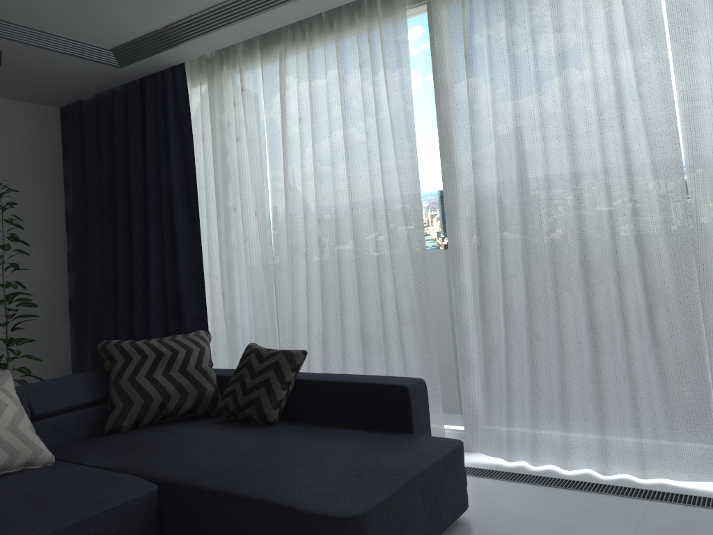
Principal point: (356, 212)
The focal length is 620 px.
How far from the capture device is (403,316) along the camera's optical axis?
3417 mm

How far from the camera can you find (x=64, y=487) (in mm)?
2231

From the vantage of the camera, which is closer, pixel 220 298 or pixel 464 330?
pixel 464 330

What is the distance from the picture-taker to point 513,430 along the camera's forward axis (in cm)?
302

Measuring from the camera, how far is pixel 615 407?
2785 millimetres

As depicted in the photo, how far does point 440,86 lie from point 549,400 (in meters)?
1.69

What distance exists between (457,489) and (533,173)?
58.7 inches

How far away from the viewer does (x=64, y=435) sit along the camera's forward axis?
2877mm

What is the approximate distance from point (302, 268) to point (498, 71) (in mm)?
1687

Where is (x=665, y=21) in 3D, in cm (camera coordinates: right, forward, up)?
(146, 290, 90)

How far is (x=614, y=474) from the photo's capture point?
276cm

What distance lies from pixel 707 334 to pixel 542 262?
752 mm

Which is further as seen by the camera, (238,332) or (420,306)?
(238,332)

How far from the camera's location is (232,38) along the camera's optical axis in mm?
3981

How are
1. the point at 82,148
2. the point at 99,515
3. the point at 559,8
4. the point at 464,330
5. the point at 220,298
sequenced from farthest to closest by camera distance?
the point at 82,148 > the point at 220,298 > the point at 464,330 > the point at 559,8 > the point at 99,515

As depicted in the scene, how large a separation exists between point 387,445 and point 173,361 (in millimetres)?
1294

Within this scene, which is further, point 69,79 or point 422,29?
point 69,79

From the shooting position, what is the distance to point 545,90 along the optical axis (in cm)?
299

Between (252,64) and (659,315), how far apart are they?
2.87 m

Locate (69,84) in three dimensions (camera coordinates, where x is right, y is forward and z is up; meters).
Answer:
(-2.16, 4.65, 0.97)

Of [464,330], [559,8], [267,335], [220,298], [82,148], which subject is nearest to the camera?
[559,8]

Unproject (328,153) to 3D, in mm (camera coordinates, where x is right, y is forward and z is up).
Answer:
(-174, 3797, 364)

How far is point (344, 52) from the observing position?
368 centimetres
